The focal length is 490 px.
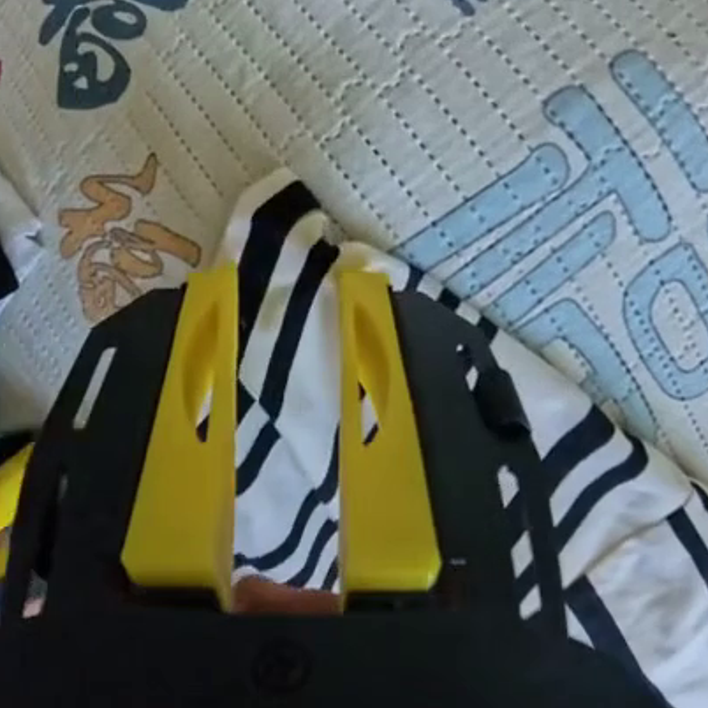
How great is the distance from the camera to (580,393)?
19.0 centimetres

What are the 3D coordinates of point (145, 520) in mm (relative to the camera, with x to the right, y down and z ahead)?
(-29, 25, 66)

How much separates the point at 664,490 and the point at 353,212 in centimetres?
17.8

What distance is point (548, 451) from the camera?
0.635 feet

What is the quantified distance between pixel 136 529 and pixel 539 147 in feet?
0.597

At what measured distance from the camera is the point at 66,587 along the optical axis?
0.184 ft

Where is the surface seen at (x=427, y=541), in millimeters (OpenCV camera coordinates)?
(11, 27, 69)

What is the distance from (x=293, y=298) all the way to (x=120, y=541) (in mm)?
136

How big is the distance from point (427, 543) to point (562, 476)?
0.149 metres

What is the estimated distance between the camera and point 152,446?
7.5cm

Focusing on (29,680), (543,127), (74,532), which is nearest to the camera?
(29,680)

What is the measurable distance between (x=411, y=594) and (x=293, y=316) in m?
0.139

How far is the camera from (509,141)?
0.175 m

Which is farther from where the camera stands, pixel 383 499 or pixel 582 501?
pixel 582 501

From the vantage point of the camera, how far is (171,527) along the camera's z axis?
66 millimetres

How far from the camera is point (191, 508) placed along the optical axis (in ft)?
0.226

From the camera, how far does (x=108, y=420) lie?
0.077 meters

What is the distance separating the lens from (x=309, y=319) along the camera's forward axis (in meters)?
0.191

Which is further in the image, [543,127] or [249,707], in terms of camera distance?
[543,127]

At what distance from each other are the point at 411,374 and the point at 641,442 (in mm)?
155

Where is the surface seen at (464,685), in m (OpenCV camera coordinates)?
(0.013, 0.037, 0.049)

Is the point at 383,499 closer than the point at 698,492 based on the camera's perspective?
Yes

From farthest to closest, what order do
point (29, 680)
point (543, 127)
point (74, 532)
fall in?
point (543, 127) > point (74, 532) > point (29, 680)
